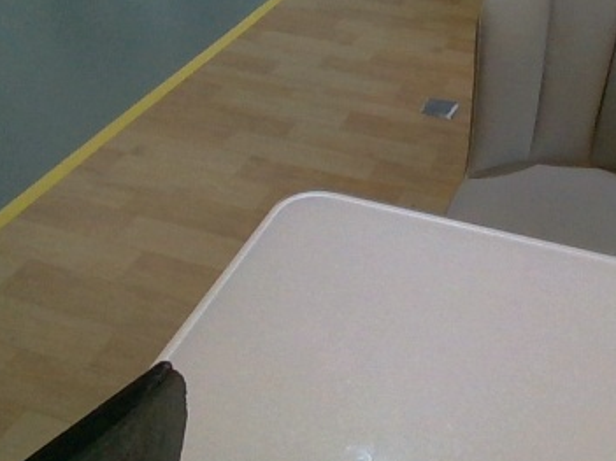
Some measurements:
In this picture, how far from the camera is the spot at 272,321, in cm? 59.9cm
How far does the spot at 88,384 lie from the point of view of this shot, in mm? 1553mm
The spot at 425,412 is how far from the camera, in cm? 51.7cm
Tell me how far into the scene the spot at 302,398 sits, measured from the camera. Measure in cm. 53.4cm
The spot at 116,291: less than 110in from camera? yes
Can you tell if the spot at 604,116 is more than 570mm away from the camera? yes
